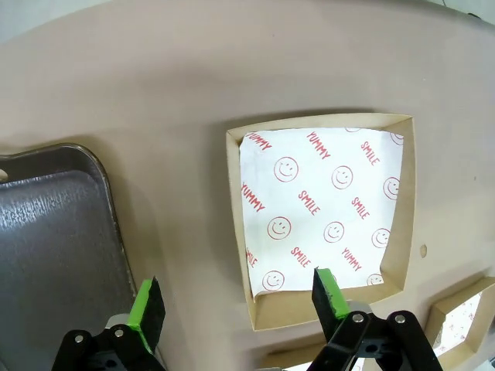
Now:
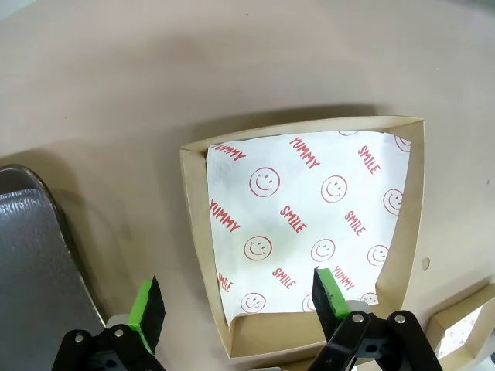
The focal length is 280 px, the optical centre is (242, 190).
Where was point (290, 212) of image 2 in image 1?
[306, 196]
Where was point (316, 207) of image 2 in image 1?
[328, 192]
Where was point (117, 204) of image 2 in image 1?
[159, 185]
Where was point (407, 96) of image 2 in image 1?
[399, 102]
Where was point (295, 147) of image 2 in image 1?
[311, 140]
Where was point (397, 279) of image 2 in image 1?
[398, 258]
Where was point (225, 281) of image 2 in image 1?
[251, 257]
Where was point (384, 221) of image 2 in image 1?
[384, 206]
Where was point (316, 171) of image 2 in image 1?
[327, 162]
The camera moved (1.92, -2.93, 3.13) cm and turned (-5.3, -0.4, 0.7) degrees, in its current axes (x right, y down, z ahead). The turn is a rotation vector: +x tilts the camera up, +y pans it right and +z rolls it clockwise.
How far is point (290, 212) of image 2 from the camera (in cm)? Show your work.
Match in image 1: (306, 196)
Lens distortion: small
Without the rotation = (306, 196) rotated by (5.3, 0.4, -0.7) degrees = (308, 169)
Disparity in y = 169 - 212 = -43 px
Pixels from centre = 169 - 190 = -21 px
Depth = (focal length * move down - pixels from centre * move ahead) / disparity = (280 * (-2.93) - (-21) * 3.13) / (-43) = (-820.4 - (-65.73)) / (-43) = -754.67 / (-43) = 17.6 cm
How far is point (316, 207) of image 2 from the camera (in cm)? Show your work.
Match in image 1: (328, 192)
Lens distortion: small
Without the rotation = (328, 192) rotated by (5.3, 0.4, -0.7) degrees = (330, 165)
Disparity in y = 165 - 207 = -42 px
Pixels from centre = 165 - 190 = -25 px
Depth = (focal length * move down - pixels from centre * move ahead) / disparity = (280 * (-2.93) - (-25) * 3.13) / (-42) = (-820.4 - (-78.25)) / (-42) = -742.15 / (-42) = 17.7 cm
